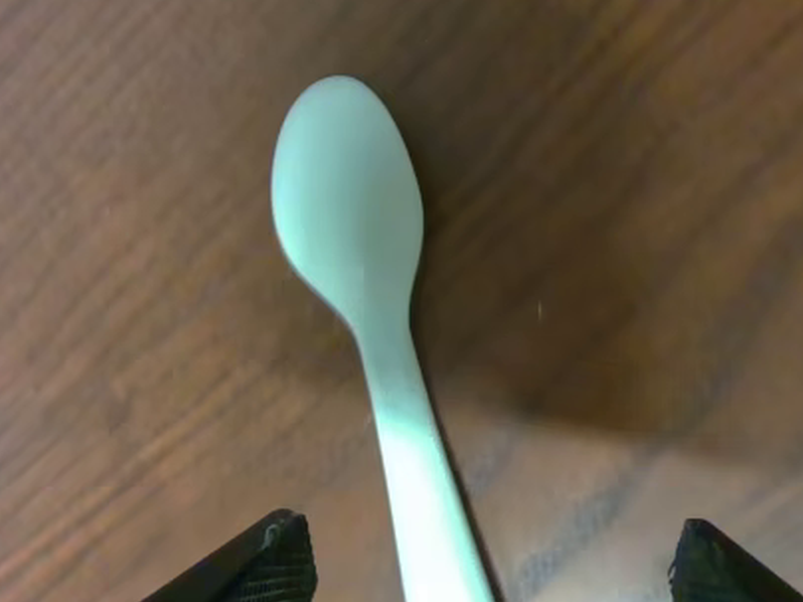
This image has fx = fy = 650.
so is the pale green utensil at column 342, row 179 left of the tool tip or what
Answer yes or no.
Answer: yes
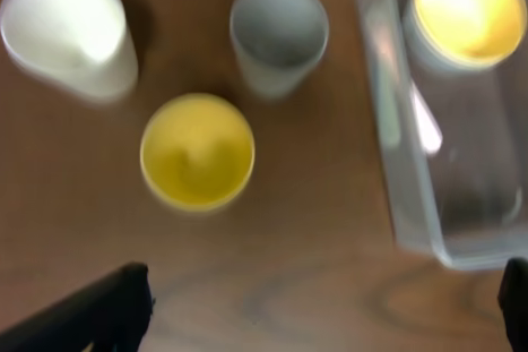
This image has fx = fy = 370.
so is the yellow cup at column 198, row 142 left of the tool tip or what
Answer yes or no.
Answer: yes
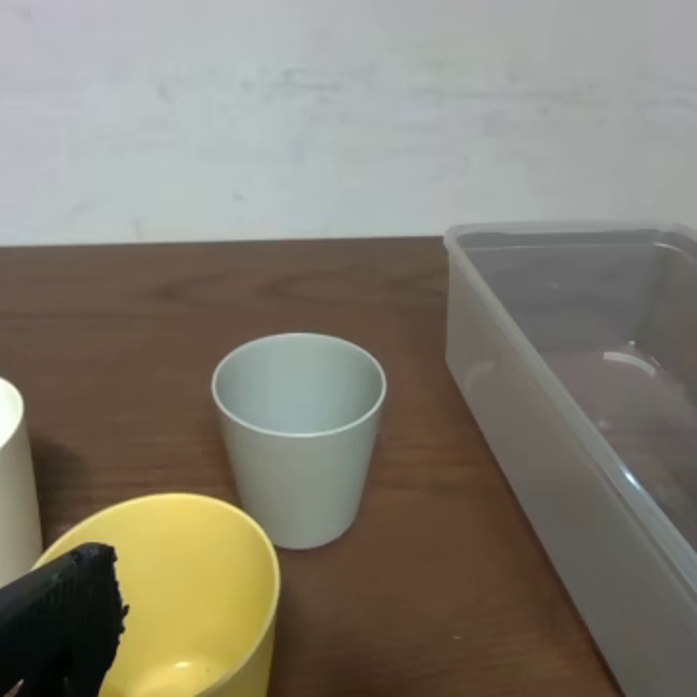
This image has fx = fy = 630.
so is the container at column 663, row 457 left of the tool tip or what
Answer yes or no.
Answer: no
